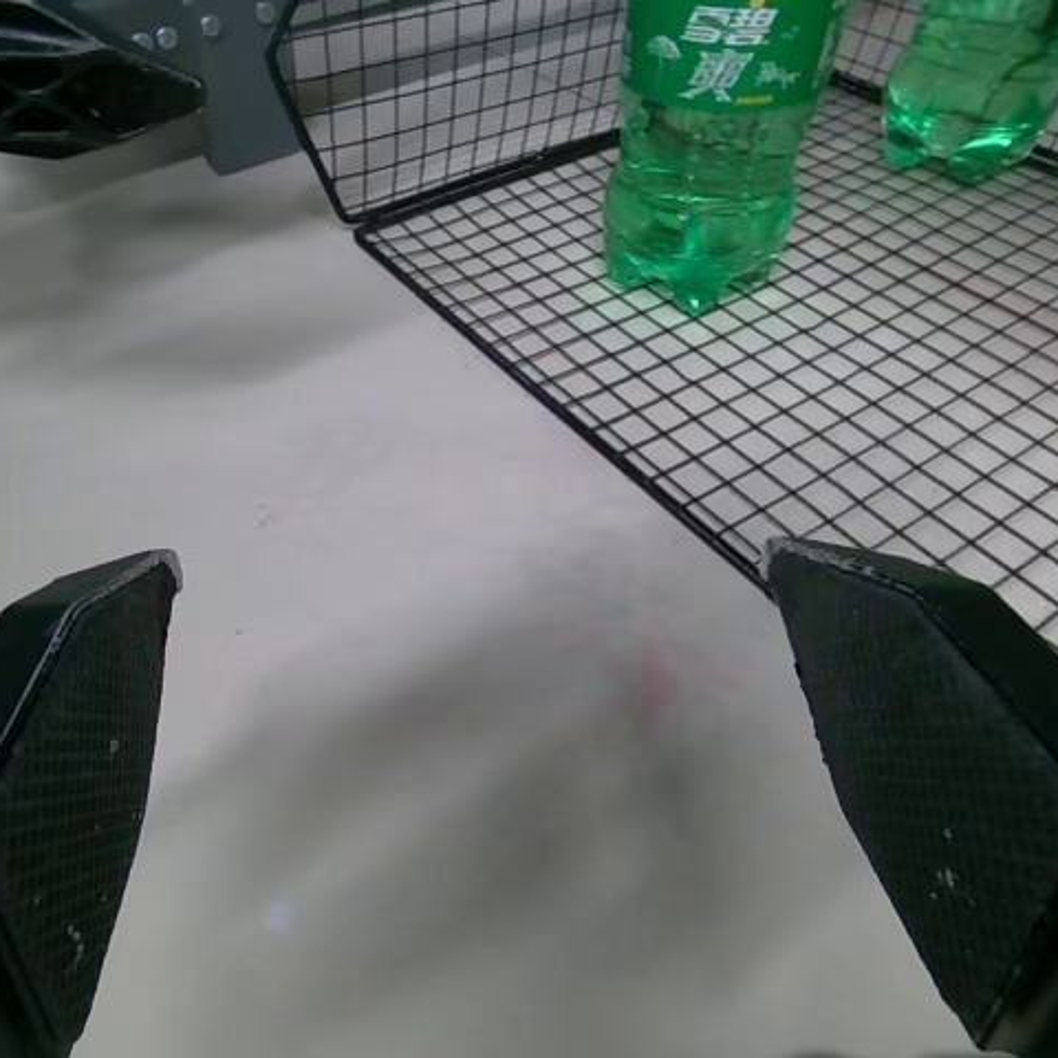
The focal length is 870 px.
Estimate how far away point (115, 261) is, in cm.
31.9
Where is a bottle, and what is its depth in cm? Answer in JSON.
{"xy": [724, 78], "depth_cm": 23.9}
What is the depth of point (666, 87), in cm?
24.7
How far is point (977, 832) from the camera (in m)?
0.067
